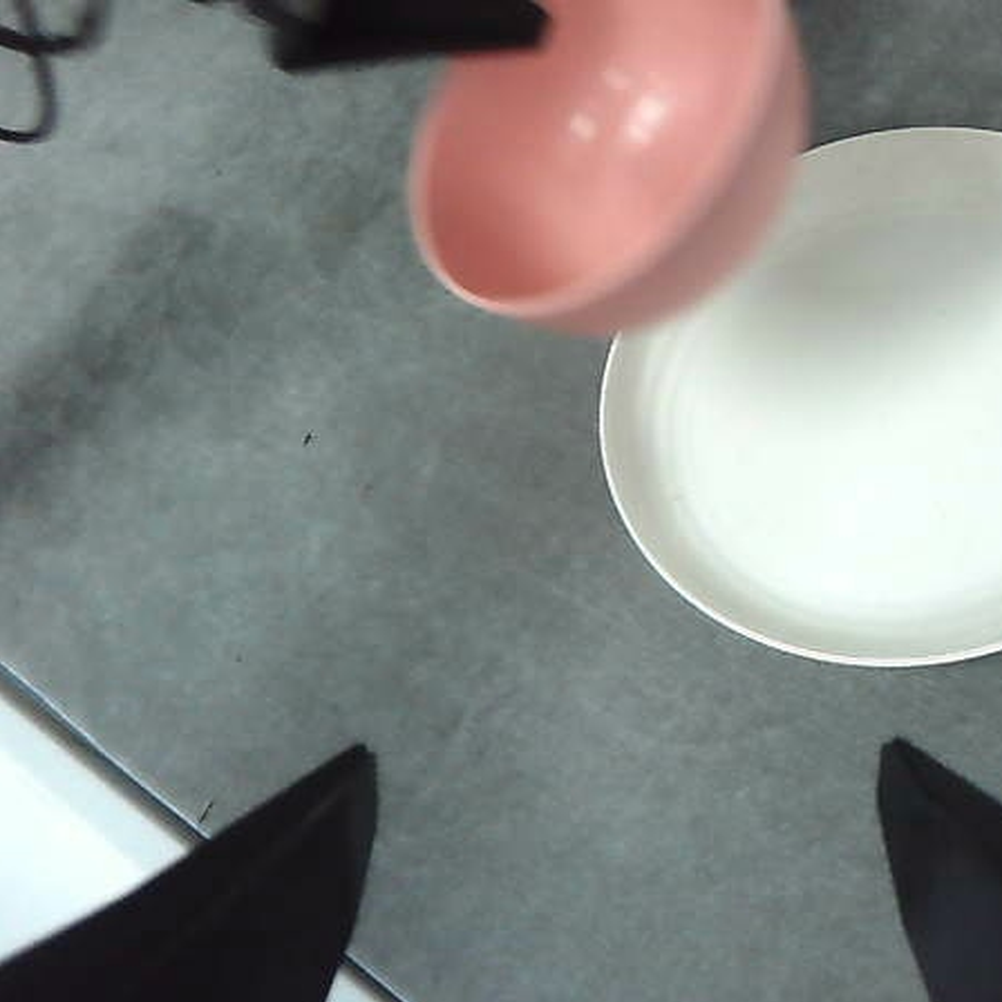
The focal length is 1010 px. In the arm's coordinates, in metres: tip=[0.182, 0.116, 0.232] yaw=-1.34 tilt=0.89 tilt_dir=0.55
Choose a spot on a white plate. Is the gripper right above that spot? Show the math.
White plate: at (936, 423)
Going straight down, the gripper lands at: (870, 928)
Offset right in the image ≈ 0.040 m
Offset up in the image ≈ 0.161 m
Image right, in the arm's axes = (cos(yaw), sin(yaw)) = (cos(-1.34), sin(-1.34)) = (0.229, -0.973)
Image up, in the arm's axes = (-sin(yaw), cos(yaw)) = (0.973, 0.229)
Move = offset right × image right + offset up × image up = 0.040 × (0.229, -0.973) + 0.161 × (0.973, 0.229) = (0.166, -0.002) m
Target = tip + move = (0.182, 0.116) + (0.166, -0.002) = (0.348, 0.114) m
Distance to move = √(0.166² + (-0.002)²) = 0.166 m
Lined up (within 0.02 m)? 0.166 ≥ 0.02, so no
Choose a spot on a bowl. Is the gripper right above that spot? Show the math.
Bowl: at (602, 168)
Going straight down, the gripper lands at: (870, 928)
Offset right in the image ≈ -0.055 m
Offset up in the image ≈ 0.238 m
Image right, in the arm's axes = (cos(yaw), sin(yaw)) = (cos(-1.34), sin(-1.34)) = (0.229, -0.973)
Image up, in the arm's axes = (-sin(yaw), cos(yaw)) = (0.973, 0.229)
Move = offset right × image right + offset up × image up = -0.055 × (0.229, -0.973) + 0.238 × (0.973, 0.229) = (0.219, 0.108) m
Target = tip + move = (0.182, 0.116) + (0.219, 0.108) = (0.401, 0.224) m
Distance to move = √(0.219² + 0.108²) = 0.244 m
Lined up (within 0.02 m)? 0.244 ≥ 0.02, so no
